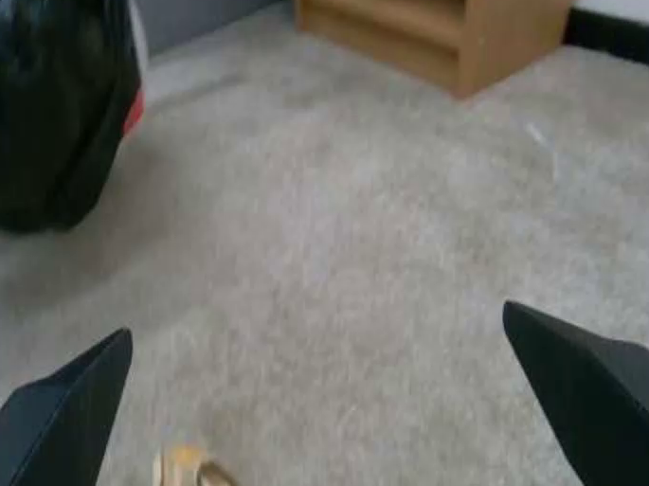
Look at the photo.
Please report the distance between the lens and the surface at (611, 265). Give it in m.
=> 0.469 m
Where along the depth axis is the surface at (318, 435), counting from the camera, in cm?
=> 32.6 cm
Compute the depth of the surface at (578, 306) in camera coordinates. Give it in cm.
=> 42.7 cm
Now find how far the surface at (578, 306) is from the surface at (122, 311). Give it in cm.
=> 40.3 cm
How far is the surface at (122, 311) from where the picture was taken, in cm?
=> 40.3 cm
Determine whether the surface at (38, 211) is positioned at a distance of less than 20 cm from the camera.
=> no
